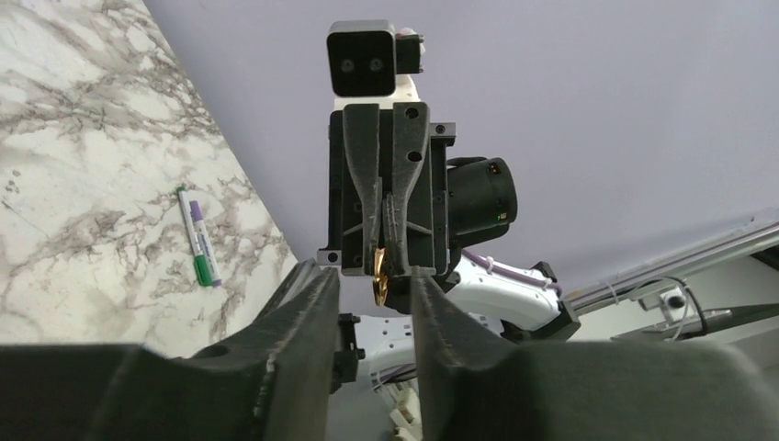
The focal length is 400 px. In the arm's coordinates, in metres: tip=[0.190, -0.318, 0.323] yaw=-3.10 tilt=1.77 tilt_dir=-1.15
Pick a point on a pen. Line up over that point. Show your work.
Pen: pixel (201, 265)
Where the gripper would land: (373, 275)
Offset right in the image ≈ 0.053 m (as if seen from straight overhead; perspective puts the point's pixel left of the landing spot)
Offset up in the image ≈ 0.312 m
Image right, in the arm's axes = (cos(yaw), sin(yaw)) = (cos(-3.10), sin(-3.10)) = (-0.999, -0.042)
Image up, in the arm's axes = (-sin(yaw), cos(yaw)) = (0.042, -0.999)
Move = offset right × image right + offset up × image up = 0.053 × (-0.999, -0.042) + 0.312 × (0.042, -0.999) = (-0.040, -0.314) m
New position = tip + move = (0.190, -0.318) + (-0.040, -0.314) = (0.150, -0.632) m
Length of the move = √((-0.040)² + (-0.314)²) = 0.317 m
Lined up before moving (within 0.02 m)? 0.317 ≥ 0.02, so no
